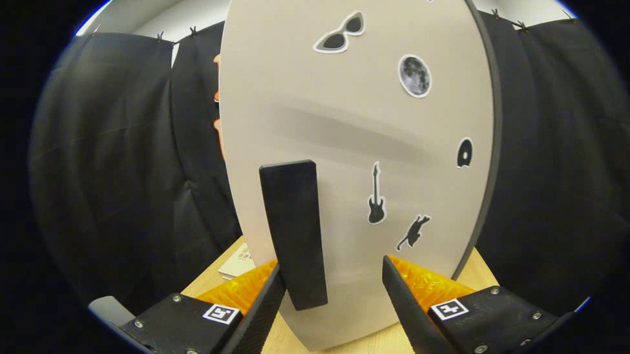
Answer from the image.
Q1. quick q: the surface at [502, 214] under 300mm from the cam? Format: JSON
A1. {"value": false}

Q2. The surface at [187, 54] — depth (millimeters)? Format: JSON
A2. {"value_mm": 843}

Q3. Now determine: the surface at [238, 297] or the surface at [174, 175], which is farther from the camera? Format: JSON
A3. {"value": "surface at [174, 175]"}

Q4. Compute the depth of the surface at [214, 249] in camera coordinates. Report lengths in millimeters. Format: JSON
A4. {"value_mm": 1017}

